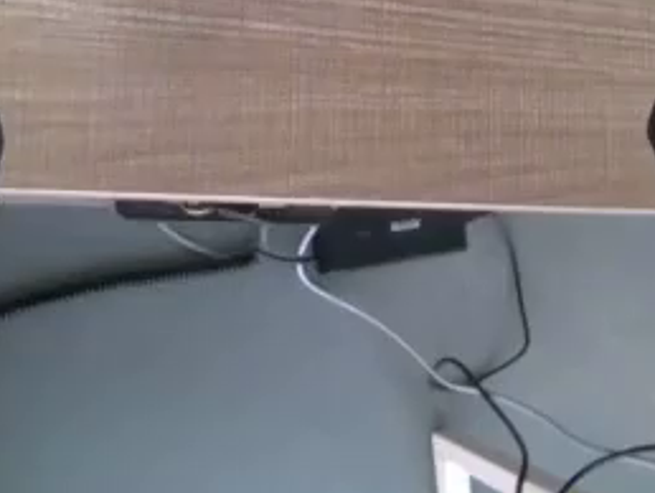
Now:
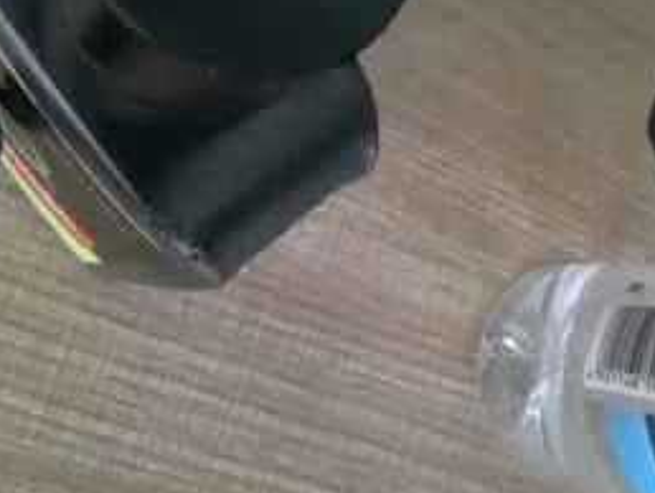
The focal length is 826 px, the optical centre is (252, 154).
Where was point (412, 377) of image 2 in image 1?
out of view
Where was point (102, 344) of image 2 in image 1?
out of view
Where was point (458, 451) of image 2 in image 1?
out of view
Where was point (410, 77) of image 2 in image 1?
out of view
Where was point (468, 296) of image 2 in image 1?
out of view
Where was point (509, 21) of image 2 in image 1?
out of view
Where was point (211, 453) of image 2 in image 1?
out of view
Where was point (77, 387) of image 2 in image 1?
out of view
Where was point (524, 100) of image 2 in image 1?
out of view
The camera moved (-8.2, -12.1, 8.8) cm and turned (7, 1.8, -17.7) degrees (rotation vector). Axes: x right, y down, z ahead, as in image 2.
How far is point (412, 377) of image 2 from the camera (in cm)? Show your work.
In image 1: out of view, so can't triangulate
Estimated depth ≈ 21.2 cm
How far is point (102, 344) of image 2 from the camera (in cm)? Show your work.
In image 1: out of view, so can't triangulate
Estimated depth ≈ 18.7 cm
